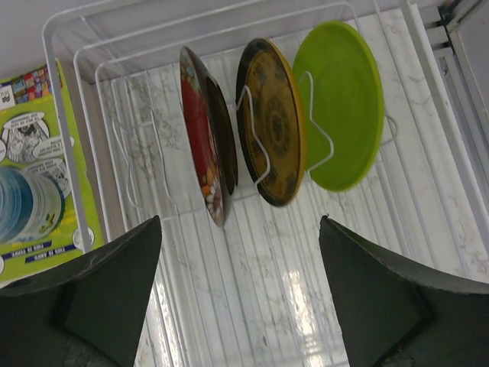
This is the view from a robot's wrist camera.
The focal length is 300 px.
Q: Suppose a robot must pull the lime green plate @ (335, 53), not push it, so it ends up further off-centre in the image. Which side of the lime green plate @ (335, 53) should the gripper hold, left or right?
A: right
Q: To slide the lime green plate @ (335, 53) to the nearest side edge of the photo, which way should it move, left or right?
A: right
